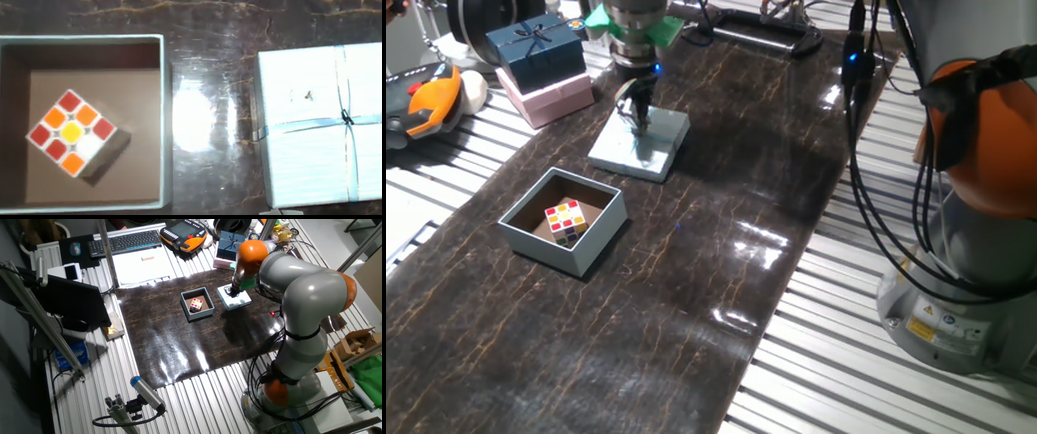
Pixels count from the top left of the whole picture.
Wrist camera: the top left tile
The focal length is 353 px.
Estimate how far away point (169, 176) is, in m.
0.330
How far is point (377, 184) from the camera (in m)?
0.337
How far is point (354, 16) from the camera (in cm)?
38.4
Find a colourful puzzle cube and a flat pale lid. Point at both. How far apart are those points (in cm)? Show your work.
Colourful puzzle cube: at (73, 132), depth ~ 30.3 cm
Flat pale lid: at (340, 122), depth ~ 33.8 cm
Difference across the image ~ 24.0 cm
Depth difference = 33.8 - 30.3 = 3.5 cm
Total distance = sqrt(difference across the image**2 + depth difference**2) = sqrt(24.0**2 + 3.5**2) = 24.3 cm
